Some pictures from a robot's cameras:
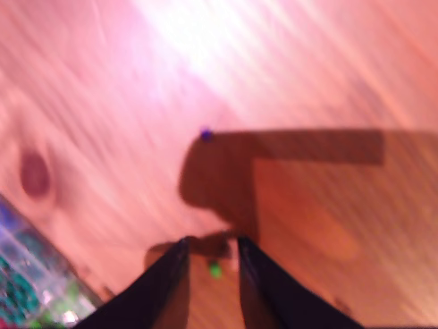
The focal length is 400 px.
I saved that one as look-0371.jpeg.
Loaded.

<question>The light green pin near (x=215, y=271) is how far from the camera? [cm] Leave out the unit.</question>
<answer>13.3</answer>
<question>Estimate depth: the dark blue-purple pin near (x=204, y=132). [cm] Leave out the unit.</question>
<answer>12.5</answer>
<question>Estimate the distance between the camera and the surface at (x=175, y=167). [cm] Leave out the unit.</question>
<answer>12.9</answer>
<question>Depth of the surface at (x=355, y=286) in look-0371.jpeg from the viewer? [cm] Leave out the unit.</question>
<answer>13.0</answer>
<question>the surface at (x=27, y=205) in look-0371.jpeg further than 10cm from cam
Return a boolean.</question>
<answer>true</answer>
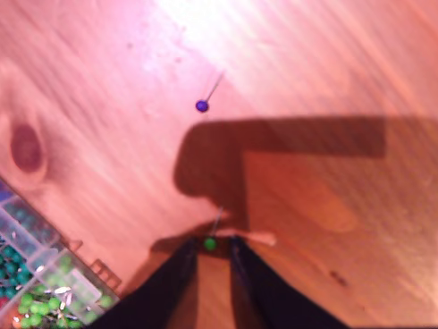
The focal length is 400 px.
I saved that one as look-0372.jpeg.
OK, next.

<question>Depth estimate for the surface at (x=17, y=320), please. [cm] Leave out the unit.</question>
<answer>13.1</answer>
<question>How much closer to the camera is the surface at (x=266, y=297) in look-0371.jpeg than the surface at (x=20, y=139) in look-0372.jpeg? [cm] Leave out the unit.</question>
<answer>3.7</answer>
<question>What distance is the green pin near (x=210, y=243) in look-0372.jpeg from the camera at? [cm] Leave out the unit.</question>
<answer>12.9</answer>
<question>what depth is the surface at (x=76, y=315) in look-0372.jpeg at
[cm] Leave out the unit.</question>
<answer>12.8</answer>
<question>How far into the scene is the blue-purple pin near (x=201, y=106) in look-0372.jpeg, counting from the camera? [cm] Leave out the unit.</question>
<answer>12.1</answer>
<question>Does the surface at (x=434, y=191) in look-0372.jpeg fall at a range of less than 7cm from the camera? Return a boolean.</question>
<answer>false</answer>
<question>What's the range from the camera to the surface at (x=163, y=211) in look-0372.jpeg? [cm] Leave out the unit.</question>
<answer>13.0</answer>
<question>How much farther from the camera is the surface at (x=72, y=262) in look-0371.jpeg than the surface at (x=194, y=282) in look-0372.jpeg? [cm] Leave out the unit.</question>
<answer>2.1</answer>
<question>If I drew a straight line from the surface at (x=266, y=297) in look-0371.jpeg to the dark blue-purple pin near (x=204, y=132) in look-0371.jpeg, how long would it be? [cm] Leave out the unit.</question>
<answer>5.4</answer>
